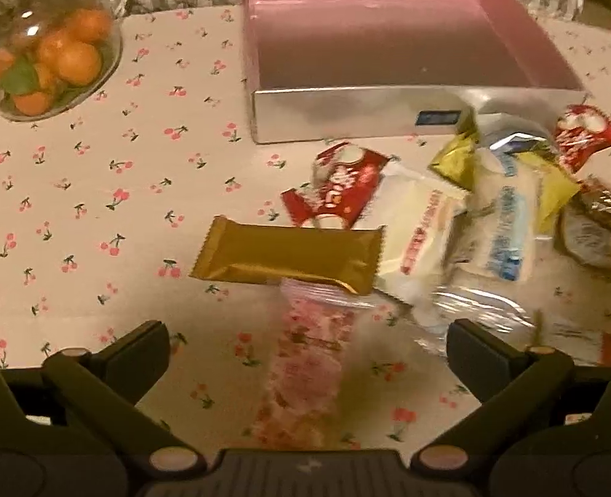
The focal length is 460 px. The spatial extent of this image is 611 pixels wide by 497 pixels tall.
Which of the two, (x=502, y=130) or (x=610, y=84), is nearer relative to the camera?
(x=502, y=130)

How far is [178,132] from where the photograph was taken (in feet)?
1.015

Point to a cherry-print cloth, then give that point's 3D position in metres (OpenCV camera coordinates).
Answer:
(35,193), at (-0.191, -0.036, 0.281)

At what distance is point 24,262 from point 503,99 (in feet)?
1.103

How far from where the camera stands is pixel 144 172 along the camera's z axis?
11.46 inches

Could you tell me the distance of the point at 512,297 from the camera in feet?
0.660

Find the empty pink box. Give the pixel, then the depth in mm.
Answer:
[392, 45], 361 mm

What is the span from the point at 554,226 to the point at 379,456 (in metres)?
0.260

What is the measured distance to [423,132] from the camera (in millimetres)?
303

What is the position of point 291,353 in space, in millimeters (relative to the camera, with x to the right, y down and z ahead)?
(-6, 48, 205)

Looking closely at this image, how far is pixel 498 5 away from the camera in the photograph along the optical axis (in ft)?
1.242

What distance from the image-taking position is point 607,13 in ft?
3.472

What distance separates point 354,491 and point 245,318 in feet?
0.623

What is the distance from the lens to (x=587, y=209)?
25.7 centimetres

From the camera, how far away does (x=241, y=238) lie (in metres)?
0.257

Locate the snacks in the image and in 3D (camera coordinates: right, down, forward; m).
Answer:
(441, 218), at (0.076, -0.016, 0.250)

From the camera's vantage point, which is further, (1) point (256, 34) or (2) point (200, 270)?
(1) point (256, 34)

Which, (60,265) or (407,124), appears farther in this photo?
(407,124)

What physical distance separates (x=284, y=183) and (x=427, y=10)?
26.2cm

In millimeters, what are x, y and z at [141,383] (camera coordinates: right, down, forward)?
(-44, 37, 115)
